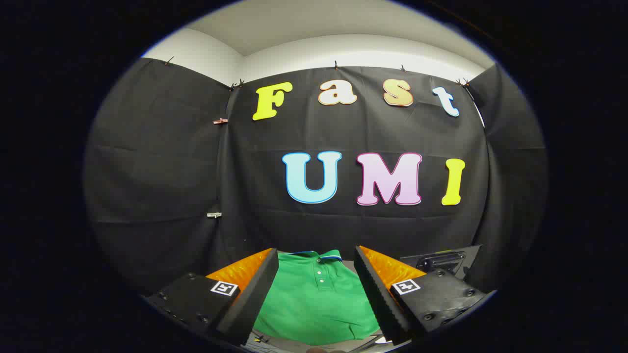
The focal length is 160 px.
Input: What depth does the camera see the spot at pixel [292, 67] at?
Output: Its depth is about 0.971 metres.
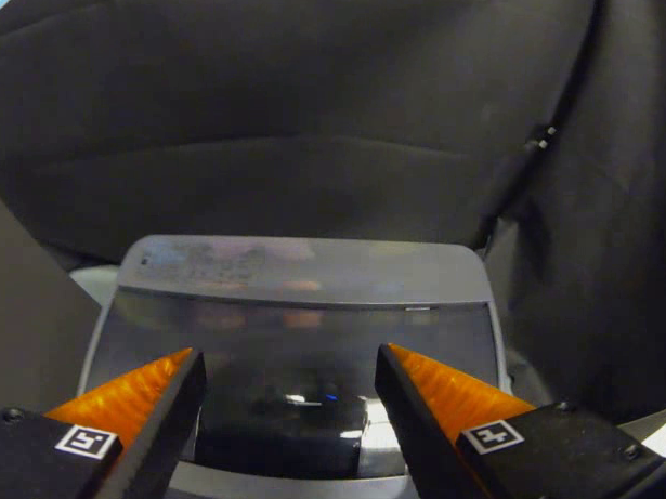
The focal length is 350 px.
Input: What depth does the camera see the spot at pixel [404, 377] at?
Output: Its depth is about 0.127 metres.
